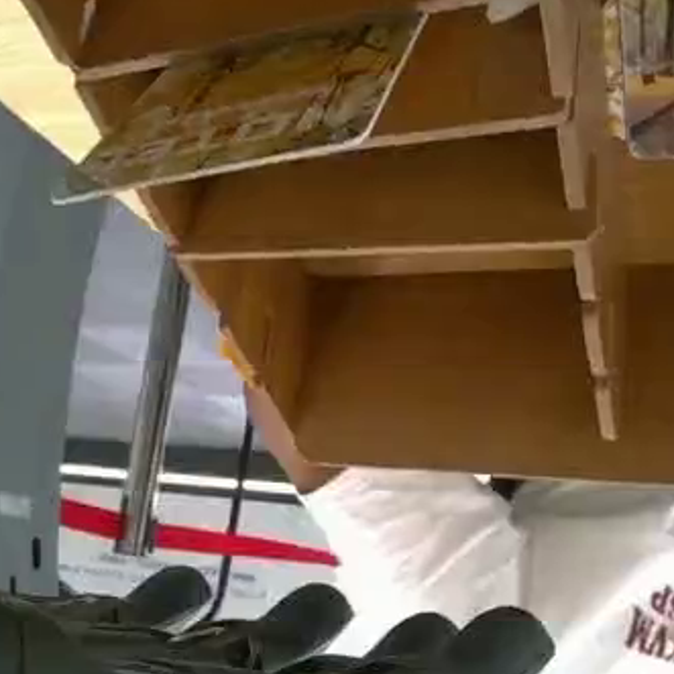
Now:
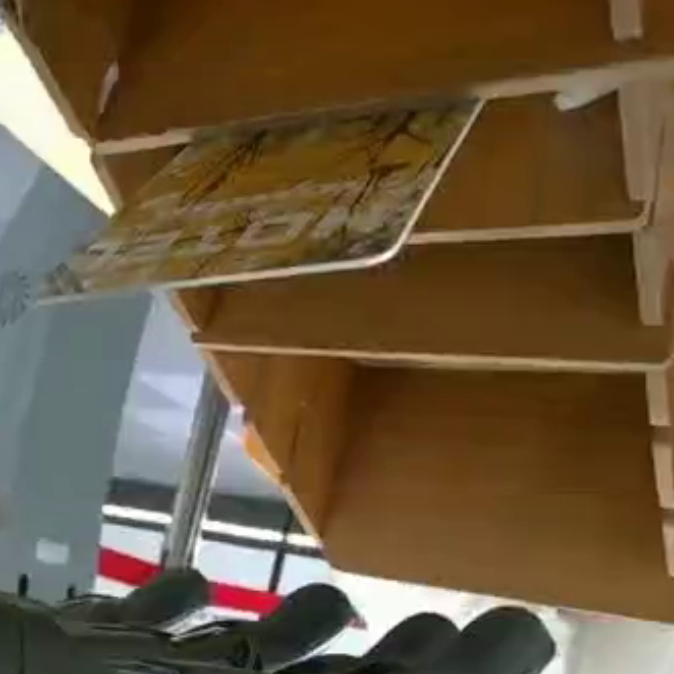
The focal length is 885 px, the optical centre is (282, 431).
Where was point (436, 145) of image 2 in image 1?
[390, 52]
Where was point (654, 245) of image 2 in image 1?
[575, 136]
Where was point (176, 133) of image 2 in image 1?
[155, 57]
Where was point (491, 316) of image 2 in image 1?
[440, 210]
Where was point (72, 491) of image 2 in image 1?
[29, 447]
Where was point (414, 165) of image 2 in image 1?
[373, 70]
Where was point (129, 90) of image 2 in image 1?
[108, 18]
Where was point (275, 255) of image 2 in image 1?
[267, 146]
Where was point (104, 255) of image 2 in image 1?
[114, 160]
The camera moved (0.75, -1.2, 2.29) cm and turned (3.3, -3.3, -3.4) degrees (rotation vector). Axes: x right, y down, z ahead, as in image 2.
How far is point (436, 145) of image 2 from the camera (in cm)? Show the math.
Same point in image 1: (390, 52)
Lens distortion: small
With the camera's turn undone = (390, 52) rotated by (-3.3, 3.3, 3.4) degrees = (460, 116)
Disparity in y = 116 - 145 = -29 px
Pixels from centre = 116 - 431 = -315 px
Depth = (focal length · move down - pixels from centre · move ahead) / disparity = (885 · (-1.2) - (-315) · 2.29) / (-29) = (-1062 - (-721.35)) / (-29) = -340.65 / (-29) = 11.7 cm
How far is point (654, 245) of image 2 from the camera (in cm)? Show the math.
Same point in image 1: (575, 136)
Lens distortion: small
With the camera's turn undone = (575, 136) rotated by (-3.3, 3.3, 3.4) degrees = (643, 205)
Disparity in y = 205 - 245 = -40 px
Pixels from centre = 205 - 431 = -226 px
Depth = (focal length · move down - pixels from centre · move ahead) / disparity = (885 · (-1.2) - (-226) · 2.29) / (-40) = (-1062 - (-517.54)) / (-40) = -544.46 / (-40) = 13.6 cm
